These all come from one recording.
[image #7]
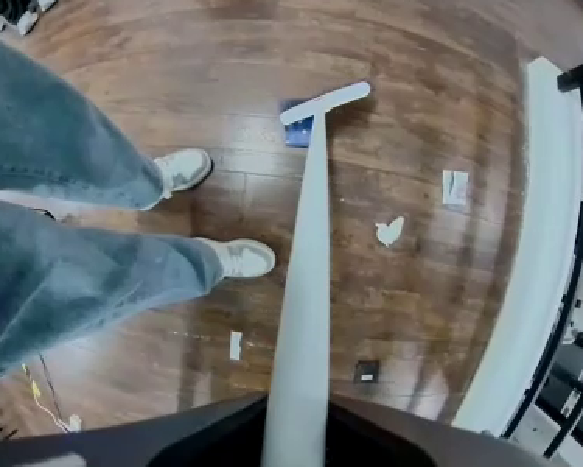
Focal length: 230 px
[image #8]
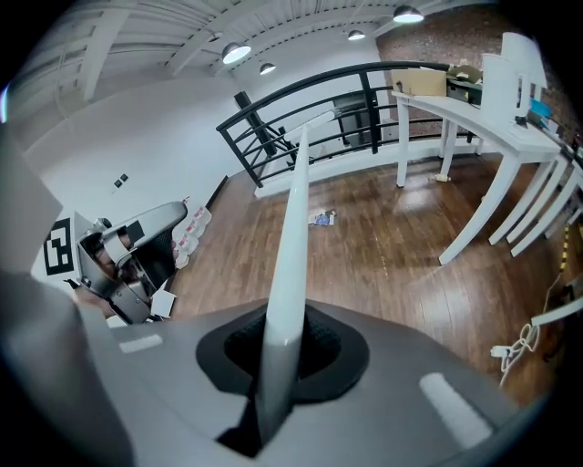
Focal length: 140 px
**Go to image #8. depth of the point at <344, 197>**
119.9 centimeters.

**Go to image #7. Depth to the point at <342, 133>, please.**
63.9 centimeters from the camera.

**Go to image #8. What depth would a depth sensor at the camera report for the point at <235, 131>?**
I'd say 343.1 centimeters.

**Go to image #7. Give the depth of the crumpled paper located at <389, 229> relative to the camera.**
Roughly 64.7 centimeters from the viewpoint.

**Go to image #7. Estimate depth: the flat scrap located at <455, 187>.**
Maybe 63.8 centimeters.

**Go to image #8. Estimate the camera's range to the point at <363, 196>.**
I'd say 110.9 centimeters.

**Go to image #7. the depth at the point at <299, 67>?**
63.3 centimeters from the camera.

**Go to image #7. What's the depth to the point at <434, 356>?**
66.3 centimeters, roughly.

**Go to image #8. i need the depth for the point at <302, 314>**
The camera is 8.5 centimeters from the point at <302, 314>.

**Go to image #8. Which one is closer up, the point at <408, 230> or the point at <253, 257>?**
Going with the point at <408, 230>.

